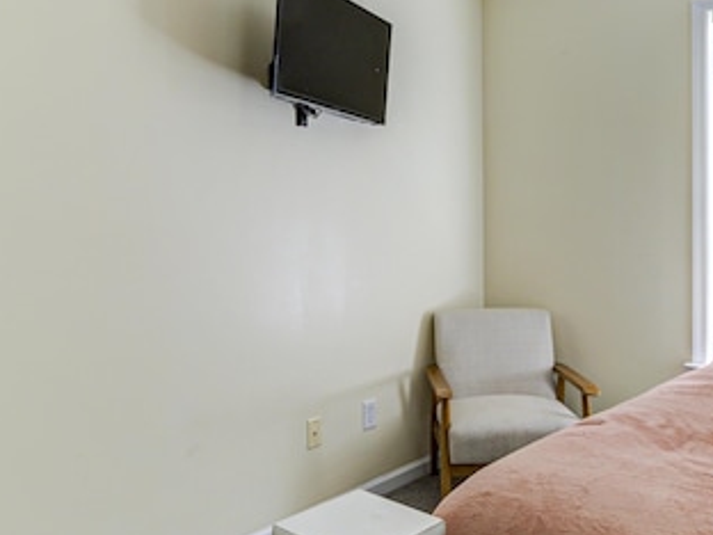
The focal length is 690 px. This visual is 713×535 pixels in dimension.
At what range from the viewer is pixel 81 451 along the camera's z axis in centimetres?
217

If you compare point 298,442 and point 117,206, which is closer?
point 117,206

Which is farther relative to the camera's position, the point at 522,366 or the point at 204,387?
the point at 522,366

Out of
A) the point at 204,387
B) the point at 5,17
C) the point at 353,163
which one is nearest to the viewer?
the point at 5,17

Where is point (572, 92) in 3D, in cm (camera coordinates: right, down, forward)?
(105, -84, 322)

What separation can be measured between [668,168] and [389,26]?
136 centimetres

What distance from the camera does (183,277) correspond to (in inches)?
93.8

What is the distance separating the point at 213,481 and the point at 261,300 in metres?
0.65

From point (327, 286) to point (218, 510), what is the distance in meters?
0.93

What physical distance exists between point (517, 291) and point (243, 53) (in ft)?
5.97

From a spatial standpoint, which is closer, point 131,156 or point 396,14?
point 131,156

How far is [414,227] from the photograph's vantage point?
3.23 m

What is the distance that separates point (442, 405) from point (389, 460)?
0.49 m

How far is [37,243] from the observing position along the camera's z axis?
2054 millimetres

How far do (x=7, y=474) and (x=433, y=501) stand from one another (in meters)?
1.67

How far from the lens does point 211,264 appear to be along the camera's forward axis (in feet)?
8.05

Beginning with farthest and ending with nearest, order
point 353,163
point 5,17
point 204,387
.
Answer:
point 353,163 → point 204,387 → point 5,17

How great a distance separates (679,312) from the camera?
9.57 feet

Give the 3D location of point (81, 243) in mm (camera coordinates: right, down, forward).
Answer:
(-811, -74, 2144)

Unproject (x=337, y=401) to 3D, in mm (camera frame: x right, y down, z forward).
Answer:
(-70, 555, 2910)

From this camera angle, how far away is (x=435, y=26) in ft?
10.8

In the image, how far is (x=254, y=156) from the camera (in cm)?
257

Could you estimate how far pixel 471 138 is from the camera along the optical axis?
11.6 feet
